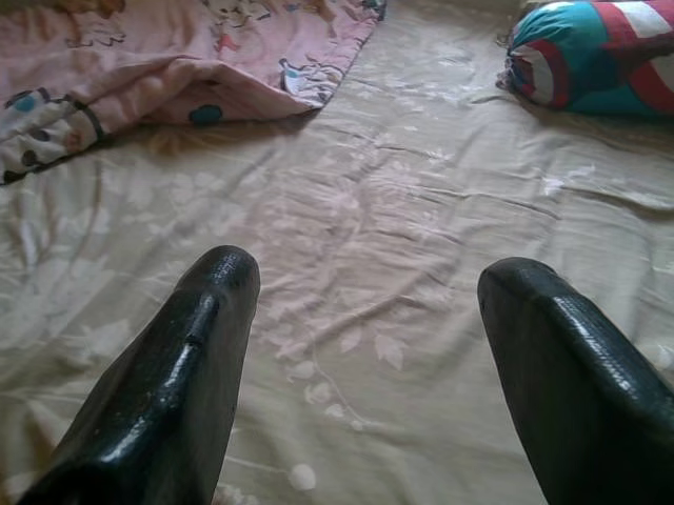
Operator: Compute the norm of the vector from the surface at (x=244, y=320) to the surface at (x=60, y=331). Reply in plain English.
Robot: The actual distance between the surface at (x=244, y=320) and the surface at (x=60, y=331) is close to 400 millimetres.
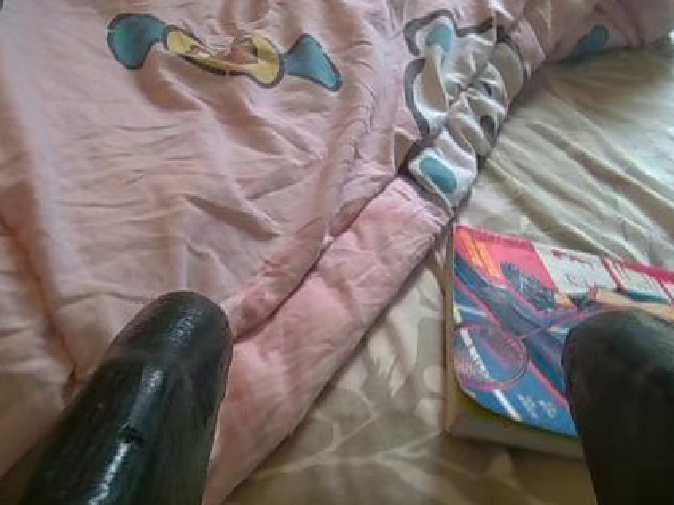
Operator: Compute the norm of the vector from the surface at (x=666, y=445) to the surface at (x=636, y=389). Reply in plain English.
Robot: The actual distance between the surface at (x=666, y=445) and the surface at (x=636, y=389) is close to 9 millimetres.
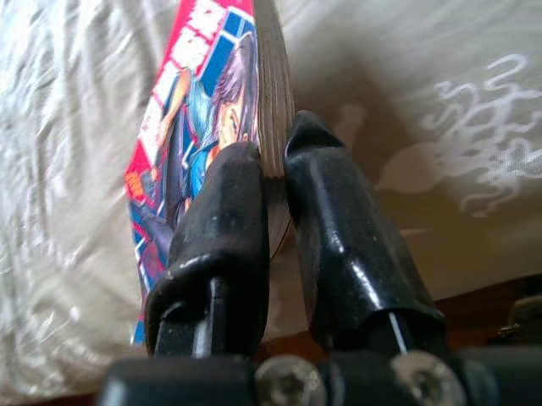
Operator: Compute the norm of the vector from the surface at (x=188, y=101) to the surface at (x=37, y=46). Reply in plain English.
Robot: The actual distance between the surface at (x=188, y=101) and the surface at (x=37, y=46) is close to 347 millimetres.
